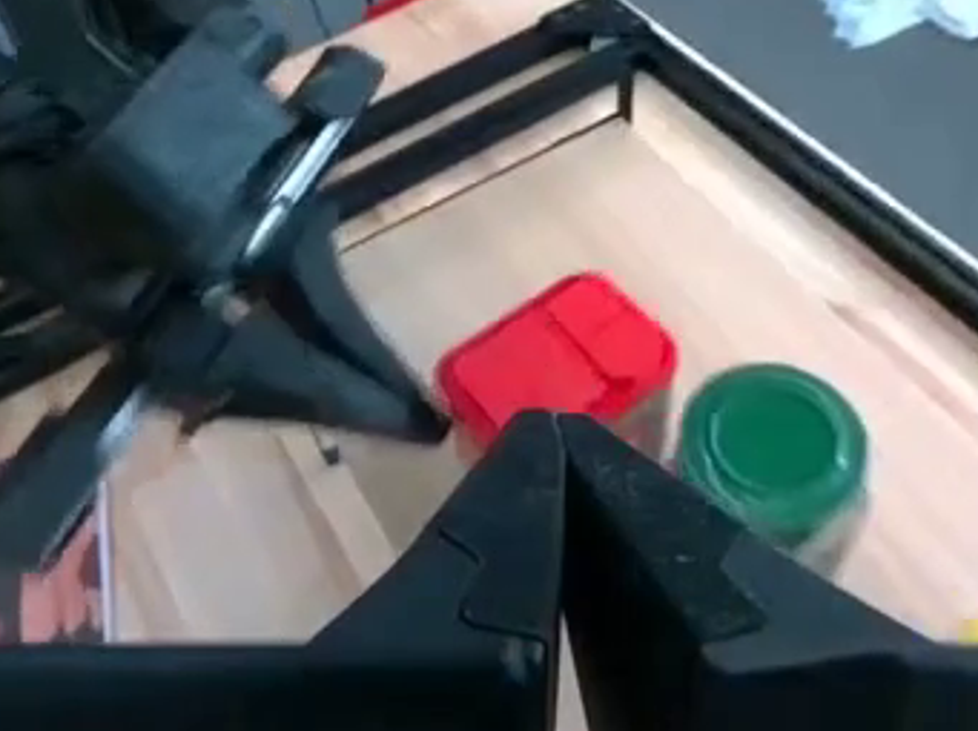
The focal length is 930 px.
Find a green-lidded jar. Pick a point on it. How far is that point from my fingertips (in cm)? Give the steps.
Where the fingertips would meet: pixel (562, 449), depth: about 10.9 cm
Green-lidded jar: pixel (772, 437), depth: about 22.9 cm
Ahead = object depth - fingertip depth = 22.9 - 10.9 = 12.0 cm
Right of the fingertips: about 6.4 cm
Down from the fingertips: about 1.7 cm
Total distance = sqrt(ahead^2 + right^2 + down^2) = sqrt(12.0^2 + 6.4^2 + 1.7^2) = 13.7 cm
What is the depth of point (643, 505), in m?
0.08
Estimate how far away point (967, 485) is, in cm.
46.8
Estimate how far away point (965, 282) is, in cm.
53.0
